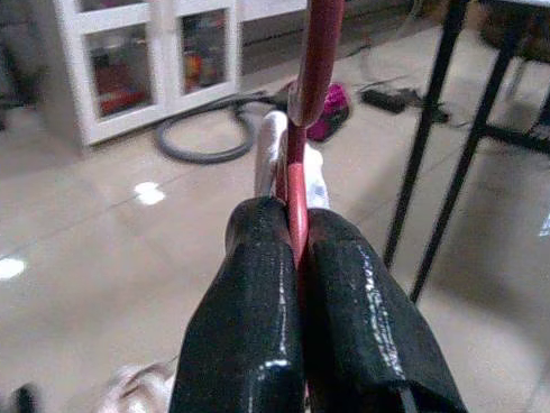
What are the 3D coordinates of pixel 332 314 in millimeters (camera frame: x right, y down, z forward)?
(8, 15, 64)

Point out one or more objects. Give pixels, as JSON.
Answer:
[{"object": "red wire", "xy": [322, 14]}]

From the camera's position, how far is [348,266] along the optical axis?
7.0 centimetres

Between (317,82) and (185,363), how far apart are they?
45 mm

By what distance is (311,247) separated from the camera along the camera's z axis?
7.8cm

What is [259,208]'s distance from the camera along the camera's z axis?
3.43 inches

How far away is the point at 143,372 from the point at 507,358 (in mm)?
750

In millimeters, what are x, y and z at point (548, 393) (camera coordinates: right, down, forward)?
(541, 369, 948)

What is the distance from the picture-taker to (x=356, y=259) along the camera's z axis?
0.071 m

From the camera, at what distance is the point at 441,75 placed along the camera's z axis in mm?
725

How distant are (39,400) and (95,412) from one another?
11.3 cm

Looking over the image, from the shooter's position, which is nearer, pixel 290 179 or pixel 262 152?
pixel 290 179

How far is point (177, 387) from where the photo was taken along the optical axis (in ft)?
0.203

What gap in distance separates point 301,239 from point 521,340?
44.28 inches

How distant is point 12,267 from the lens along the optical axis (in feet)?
3.546

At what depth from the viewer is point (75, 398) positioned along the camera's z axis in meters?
0.867
